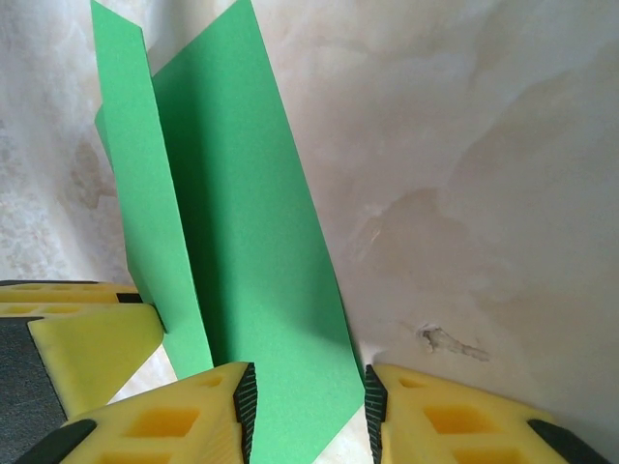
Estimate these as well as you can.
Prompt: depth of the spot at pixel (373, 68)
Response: Looks like 0.066 meters.

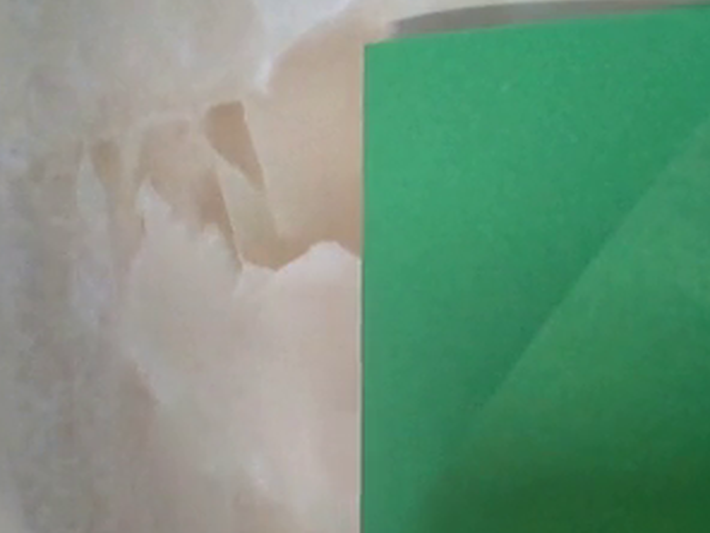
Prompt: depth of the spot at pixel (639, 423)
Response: Looks like 0.071 meters.

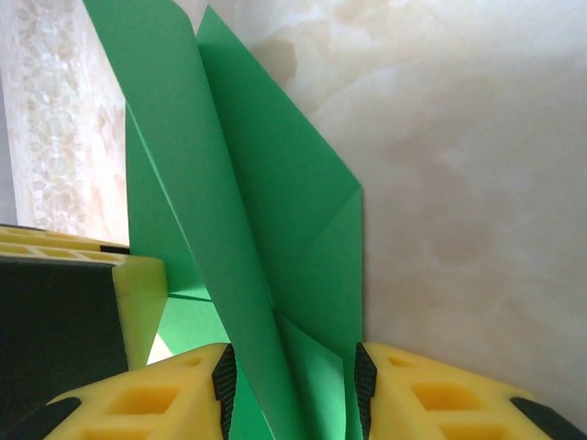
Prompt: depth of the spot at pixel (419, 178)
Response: Looks like 0.083 meters.

